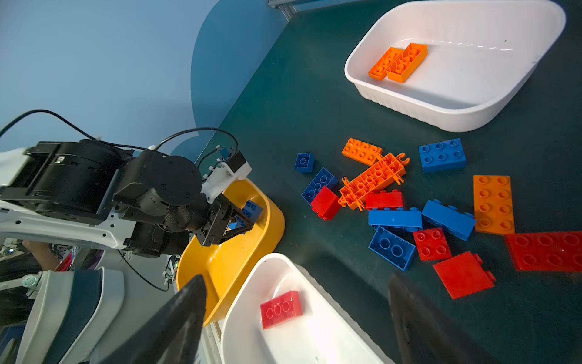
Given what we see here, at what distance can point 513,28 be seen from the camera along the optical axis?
273 mm

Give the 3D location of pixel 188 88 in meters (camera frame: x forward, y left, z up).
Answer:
(0.684, 0.349, 0.244)

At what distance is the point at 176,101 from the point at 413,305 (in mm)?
783

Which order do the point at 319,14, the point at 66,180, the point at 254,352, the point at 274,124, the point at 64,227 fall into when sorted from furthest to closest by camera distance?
the point at 319,14 > the point at 274,124 > the point at 64,227 > the point at 254,352 > the point at 66,180

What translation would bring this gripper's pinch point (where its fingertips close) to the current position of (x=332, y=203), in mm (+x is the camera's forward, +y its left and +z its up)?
(233, -65, -5)

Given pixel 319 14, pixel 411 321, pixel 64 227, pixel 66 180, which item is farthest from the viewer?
pixel 319 14

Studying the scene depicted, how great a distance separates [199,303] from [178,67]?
73.1 centimetres

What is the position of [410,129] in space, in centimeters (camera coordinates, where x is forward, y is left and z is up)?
(33.3, -19.3, 5.6)

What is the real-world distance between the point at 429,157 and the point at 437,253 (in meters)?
0.117

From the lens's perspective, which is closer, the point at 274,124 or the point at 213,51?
the point at 274,124

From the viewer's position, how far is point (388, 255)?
273 millimetres

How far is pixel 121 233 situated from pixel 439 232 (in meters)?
0.522

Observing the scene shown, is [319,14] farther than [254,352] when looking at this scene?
Yes

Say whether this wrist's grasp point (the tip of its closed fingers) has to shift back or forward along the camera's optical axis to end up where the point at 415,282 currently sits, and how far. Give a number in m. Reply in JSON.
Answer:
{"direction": "forward", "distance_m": 0.157}

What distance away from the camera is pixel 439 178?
0.923 ft

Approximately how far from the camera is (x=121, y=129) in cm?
62.8

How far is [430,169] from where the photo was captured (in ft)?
0.927

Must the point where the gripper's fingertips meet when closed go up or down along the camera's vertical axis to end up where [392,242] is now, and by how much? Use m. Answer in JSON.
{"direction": "down", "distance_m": 0.044}

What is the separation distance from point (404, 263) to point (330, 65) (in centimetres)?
44.3

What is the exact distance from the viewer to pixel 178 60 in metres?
0.639

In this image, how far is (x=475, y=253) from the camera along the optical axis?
21.3cm

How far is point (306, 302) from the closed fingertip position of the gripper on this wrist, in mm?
262

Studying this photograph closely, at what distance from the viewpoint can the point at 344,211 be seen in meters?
0.341

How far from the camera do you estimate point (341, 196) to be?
1.165 ft

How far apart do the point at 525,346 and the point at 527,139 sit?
206 millimetres

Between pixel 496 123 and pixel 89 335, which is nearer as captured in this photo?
pixel 496 123

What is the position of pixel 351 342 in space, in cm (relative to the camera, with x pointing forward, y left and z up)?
(26.1, -7.6, -21.1)
